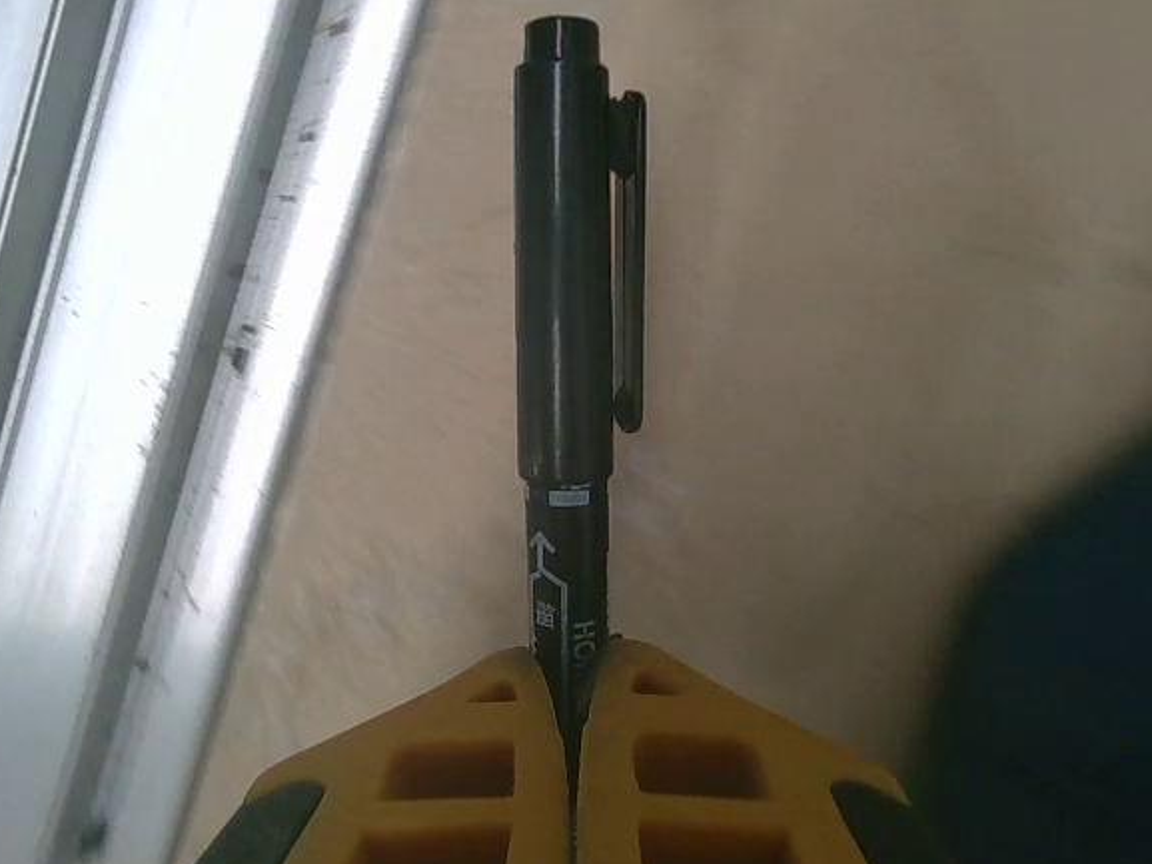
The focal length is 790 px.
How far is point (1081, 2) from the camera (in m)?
0.131
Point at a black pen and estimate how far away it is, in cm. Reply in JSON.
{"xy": [579, 136], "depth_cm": 8.1}
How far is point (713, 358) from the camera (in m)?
0.131
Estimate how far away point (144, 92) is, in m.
0.114
